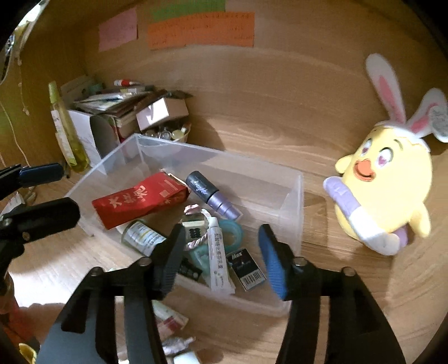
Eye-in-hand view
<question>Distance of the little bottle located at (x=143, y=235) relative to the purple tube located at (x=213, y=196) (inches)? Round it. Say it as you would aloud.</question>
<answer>Four inches.</answer>
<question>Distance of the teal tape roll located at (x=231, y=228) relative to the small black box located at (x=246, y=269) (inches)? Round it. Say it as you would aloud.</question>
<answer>Two inches.</answer>
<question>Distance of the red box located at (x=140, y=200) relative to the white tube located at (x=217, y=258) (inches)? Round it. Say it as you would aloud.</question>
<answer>Five inches.</answer>
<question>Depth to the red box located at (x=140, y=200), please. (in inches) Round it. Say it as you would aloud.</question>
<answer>Eight inches.</answer>
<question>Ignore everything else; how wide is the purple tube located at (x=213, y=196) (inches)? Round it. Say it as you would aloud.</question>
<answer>One inch.</answer>
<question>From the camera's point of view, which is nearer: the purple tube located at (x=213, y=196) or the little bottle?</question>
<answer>The little bottle.</answer>
